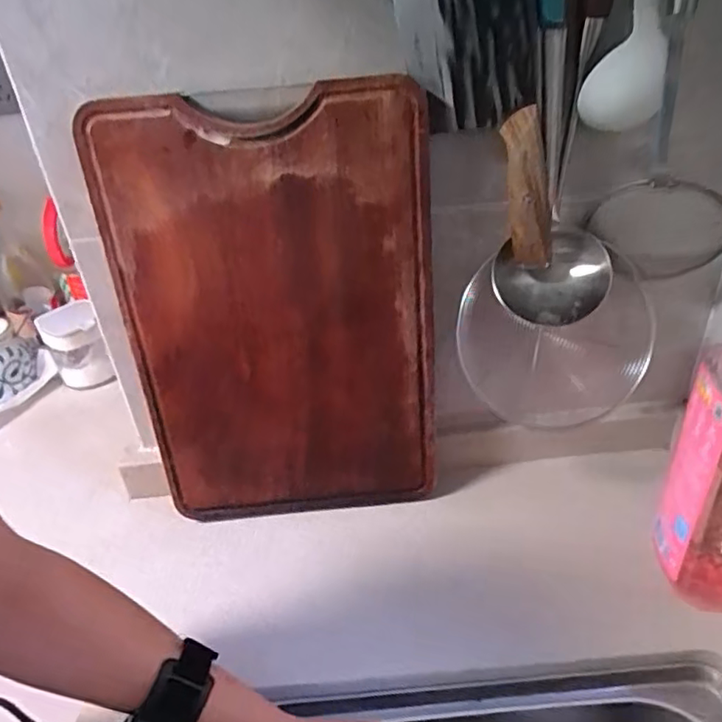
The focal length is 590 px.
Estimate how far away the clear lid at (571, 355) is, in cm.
58.0
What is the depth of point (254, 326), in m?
0.507
